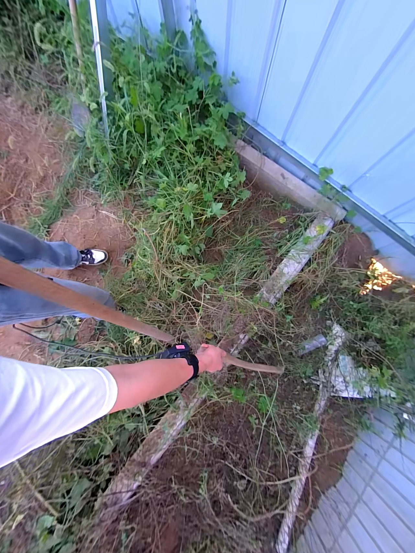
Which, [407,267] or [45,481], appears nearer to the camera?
[45,481]

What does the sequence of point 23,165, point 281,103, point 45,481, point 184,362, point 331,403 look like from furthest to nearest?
point 23,165, point 281,103, point 331,403, point 45,481, point 184,362

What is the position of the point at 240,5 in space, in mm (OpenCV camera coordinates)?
(155, -1298, 920)

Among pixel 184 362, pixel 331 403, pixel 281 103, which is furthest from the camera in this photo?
pixel 281 103

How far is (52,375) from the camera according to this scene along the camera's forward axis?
0.806ft

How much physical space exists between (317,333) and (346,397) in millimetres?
332

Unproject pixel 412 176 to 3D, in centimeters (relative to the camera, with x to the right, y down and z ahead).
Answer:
(82.0, -40.2, 77.0)

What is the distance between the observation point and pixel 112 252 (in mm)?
1223

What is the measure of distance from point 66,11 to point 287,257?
6.296 feet

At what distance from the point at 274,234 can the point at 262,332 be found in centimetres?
60.1

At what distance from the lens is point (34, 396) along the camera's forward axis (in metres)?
0.213

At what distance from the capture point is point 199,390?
2.891 feet

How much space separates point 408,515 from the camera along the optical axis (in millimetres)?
725

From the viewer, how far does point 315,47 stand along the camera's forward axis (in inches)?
33.31

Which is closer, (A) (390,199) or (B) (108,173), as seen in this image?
(A) (390,199)

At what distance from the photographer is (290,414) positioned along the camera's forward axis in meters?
0.984

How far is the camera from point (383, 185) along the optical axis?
861 mm

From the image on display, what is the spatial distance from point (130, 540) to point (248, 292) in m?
1.160

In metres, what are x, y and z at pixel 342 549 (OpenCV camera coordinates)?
(0.554, 1.121, 0.790)

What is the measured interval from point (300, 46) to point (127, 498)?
213.6cm

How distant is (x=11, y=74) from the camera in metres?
1.302

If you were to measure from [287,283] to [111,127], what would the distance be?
3.924 feet

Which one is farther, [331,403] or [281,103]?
[281,103]
